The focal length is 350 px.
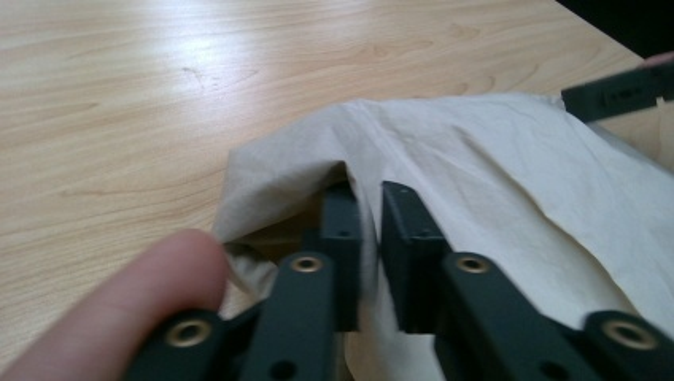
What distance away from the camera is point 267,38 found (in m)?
0.26

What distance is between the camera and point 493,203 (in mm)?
155

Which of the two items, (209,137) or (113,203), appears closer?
(113,203)

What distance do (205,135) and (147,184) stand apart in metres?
0.04

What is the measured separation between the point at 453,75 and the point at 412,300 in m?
0.24

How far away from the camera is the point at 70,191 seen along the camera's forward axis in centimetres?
16.1

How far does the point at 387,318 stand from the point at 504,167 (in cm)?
10.5

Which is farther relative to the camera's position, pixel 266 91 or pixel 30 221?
pixel 266 91

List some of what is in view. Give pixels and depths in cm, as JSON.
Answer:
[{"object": "cloth", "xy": [493, 183], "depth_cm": 16.0}]

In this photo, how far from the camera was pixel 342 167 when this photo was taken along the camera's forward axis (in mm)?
112

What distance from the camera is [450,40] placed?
311mm

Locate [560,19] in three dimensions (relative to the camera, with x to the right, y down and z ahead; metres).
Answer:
(0.252, -0.193, 0.386)

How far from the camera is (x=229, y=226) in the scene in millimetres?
122

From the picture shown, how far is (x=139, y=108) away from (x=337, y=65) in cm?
13.6

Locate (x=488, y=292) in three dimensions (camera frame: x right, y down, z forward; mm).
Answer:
(28, 19, 63)

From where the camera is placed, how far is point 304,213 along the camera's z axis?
127 mm

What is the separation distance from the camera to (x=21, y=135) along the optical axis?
172 millimetres

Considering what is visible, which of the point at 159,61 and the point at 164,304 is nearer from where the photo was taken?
the point at 164,304
